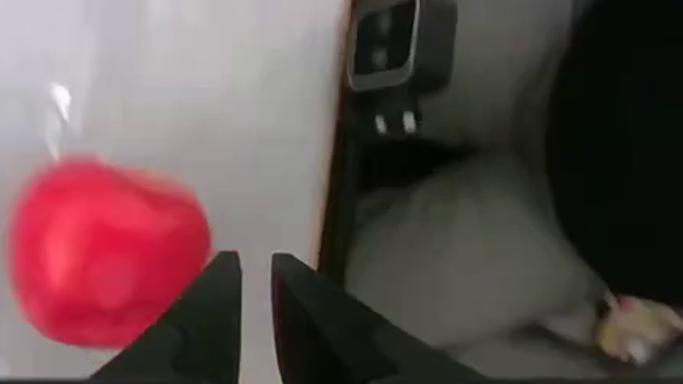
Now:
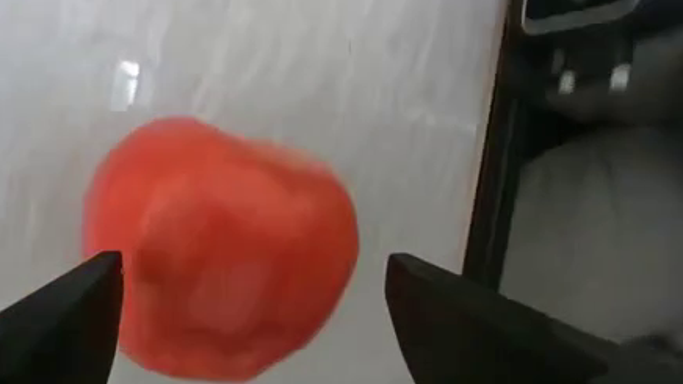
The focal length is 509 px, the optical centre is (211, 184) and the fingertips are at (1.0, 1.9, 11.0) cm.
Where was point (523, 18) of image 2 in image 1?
[350, 72]
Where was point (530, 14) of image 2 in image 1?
[354, 71]
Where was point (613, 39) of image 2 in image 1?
[401, 96]
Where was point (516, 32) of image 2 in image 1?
[346, 82]
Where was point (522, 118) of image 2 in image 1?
[357, 150]
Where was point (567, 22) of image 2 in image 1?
[374, 81]
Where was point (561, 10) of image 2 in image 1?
[370, 70]
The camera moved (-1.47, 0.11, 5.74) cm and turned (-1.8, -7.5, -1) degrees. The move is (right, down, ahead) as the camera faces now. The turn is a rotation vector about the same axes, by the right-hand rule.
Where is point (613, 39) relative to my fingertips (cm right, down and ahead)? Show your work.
Match in image 1: (401, 96)
Lens distortion: small
Corrected for the turn = (401, 96) rotated by (1.8, 7.5, 1) degrees = (485, 78)
Parallax in x = 485 - 613 = -128 px
Pixels from centre = 485 - 211 = 274 px
Depth = (focal length * move right - pixels from centre * move ahead) / parallax = (509 * (-1.47) - 274 * 5.74) / (-128) = (-748.23 - 1572.76) / (-128) = -2320.99 / (-128) = 18.1 cm
Right of the camera: about 14.5 cm
Down from the camera: about -5.2 cm
From the fingertips = (right, down, depth) - fingertips = (14.5, -5.2, 18.1) - (1.0, 1.9, 11.0) = (13.5, -7.1, 7.1) cm
If I closed now, would that point be between the fingertips? no
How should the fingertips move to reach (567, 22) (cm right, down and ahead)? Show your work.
Match in image 1: (374, 81)
Lens distortion: small
Corrected for the turn = (374, 81) rotated by (1.8, 7.5, 1) degrees = (455, 62)
Parallax in x = 455 - 567 = -112 px
Pixels from centre = 455 - 211 = 244 px
Depth = (focal length * move right - pixels from centre * move ahead) / parallax = (509 * (-1.47) - 244 * 5.74) / (-112) = (-748.23 - 1400.56) / (-112) = -2148.79 / (-112) = 19.2 cm
Right of the camera: about 13.6 cm
Down from the camera: about -6.2 cm
From the fingertips = (right, down, depth) - fingertips = (13.6, -6.2, 19.2) - (1.0, 1.9, 11.0) = (12.6, -8.1, 8.2) cm
If I closed now, would that point be between the fingertips? no
